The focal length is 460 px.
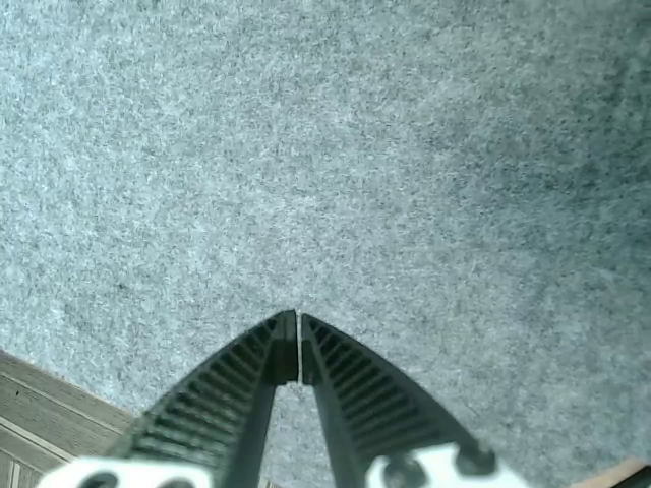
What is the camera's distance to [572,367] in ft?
0.664

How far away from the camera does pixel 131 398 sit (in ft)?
0.928

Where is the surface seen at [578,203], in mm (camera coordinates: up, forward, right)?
(17, 194, 107)

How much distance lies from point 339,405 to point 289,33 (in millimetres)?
187

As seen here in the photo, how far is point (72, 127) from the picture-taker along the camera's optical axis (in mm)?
271

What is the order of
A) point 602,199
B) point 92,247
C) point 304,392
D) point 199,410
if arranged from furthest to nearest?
1. point 92,247
2. point 304,392
3. point 602,199
4. point 199,410

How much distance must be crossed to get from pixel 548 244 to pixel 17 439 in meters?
1.656

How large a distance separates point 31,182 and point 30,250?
43 millimetres

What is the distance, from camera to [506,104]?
0.197 meters

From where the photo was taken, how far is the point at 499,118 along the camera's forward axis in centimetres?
19.8

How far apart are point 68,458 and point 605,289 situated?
1527mm

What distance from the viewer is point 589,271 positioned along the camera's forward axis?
196mm

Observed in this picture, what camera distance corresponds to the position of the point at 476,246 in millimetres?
208

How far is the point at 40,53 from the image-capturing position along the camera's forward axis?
0.890ft

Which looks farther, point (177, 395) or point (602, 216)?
point (602, 216)

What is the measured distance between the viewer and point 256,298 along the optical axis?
0.814 ft

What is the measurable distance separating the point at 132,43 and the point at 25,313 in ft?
0.612

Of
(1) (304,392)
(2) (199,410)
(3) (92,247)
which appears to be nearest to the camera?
(2) (199,410)

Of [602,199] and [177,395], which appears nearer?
[177,395]

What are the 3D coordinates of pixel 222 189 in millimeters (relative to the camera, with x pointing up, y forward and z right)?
(30, 245, -54)

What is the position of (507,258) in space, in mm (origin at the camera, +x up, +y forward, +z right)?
(-6, 205, 82)

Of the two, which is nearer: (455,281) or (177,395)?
(177,395)

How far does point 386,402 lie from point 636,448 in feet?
0.549
